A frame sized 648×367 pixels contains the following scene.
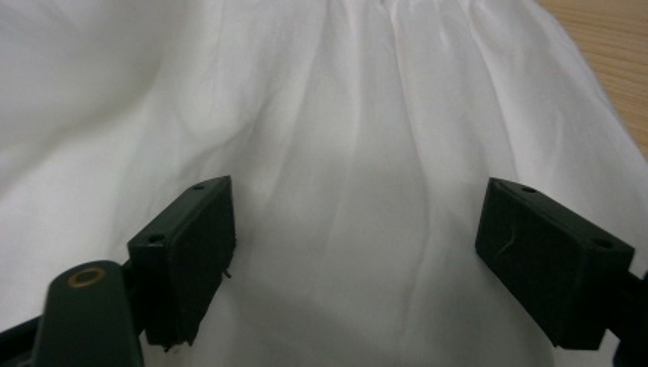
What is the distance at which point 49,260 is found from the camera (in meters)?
0.094

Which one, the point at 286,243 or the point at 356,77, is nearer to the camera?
the point at 286,243

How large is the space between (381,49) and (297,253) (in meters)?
0.101

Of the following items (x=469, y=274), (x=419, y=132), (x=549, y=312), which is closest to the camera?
(x=549, y=312)

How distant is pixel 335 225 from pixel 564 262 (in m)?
0.054

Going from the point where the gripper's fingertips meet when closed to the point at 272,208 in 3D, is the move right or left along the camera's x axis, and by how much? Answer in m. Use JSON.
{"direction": "left", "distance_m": 0.024}

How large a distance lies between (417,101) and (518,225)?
0.064 meters

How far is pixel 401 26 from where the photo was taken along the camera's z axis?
16.1cm

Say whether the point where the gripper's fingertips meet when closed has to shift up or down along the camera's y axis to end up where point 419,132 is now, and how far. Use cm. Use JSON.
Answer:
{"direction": "up", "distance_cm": 2.4}

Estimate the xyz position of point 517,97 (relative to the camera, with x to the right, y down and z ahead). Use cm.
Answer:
(7.1, -3.2, 12.1)

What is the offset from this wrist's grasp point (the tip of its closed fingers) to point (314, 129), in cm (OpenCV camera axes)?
(-1.2, -2.5, 0.3)

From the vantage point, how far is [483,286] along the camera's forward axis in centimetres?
8.6

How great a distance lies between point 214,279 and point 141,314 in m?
0.021

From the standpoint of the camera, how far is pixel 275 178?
4.09 inches

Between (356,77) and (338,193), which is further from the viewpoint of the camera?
(356,77)

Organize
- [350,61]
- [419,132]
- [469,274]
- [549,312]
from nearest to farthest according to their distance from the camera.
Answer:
[549,312], [469,274], [419,132], [350,61]

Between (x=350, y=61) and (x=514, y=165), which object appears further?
(x=350, y=61)

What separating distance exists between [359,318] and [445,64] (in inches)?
4.19

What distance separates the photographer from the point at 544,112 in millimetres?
117

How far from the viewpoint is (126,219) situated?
98 millimetres

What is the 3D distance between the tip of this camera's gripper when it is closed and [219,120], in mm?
54

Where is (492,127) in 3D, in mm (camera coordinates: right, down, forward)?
(57, -19, 111)

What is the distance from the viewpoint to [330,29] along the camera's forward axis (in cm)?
15.9

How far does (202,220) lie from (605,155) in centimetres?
13.7

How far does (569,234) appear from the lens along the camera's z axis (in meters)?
0.063

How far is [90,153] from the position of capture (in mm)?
112

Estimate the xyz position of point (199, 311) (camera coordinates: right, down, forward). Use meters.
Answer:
(-0.027, 0.028, 0.073)
